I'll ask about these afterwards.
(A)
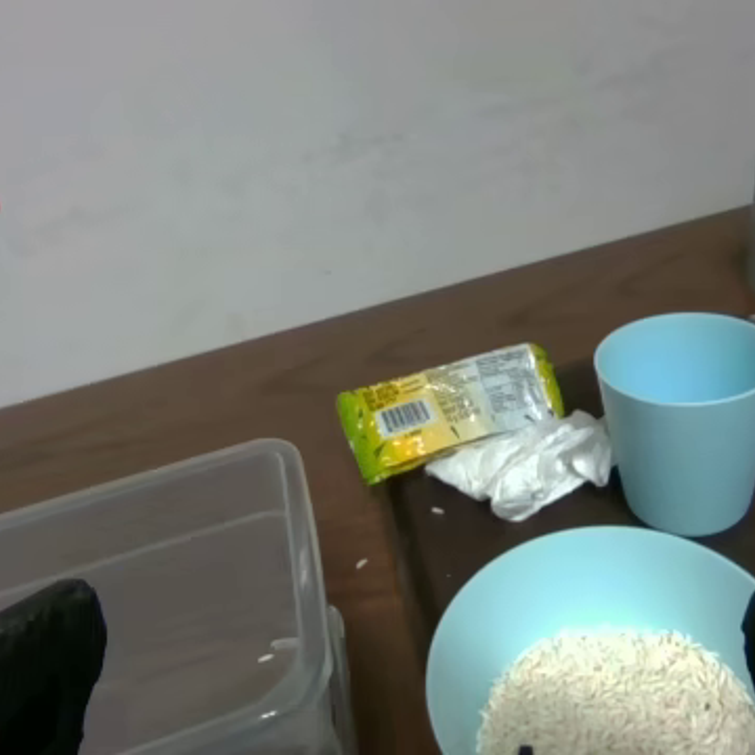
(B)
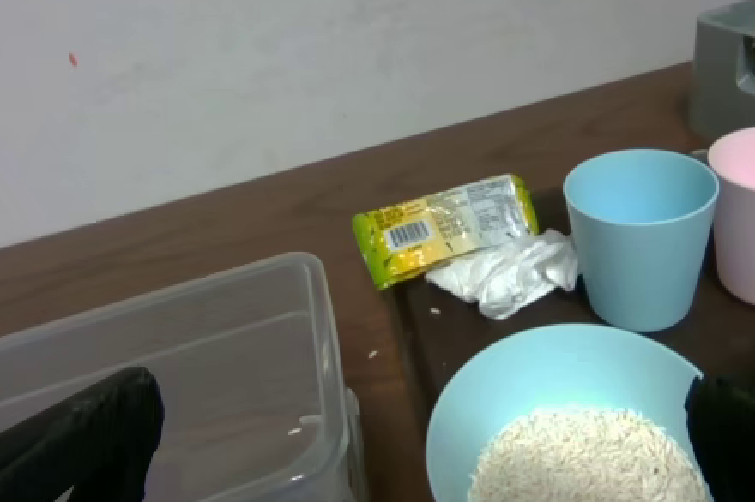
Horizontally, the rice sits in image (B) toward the right.
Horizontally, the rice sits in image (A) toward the right.
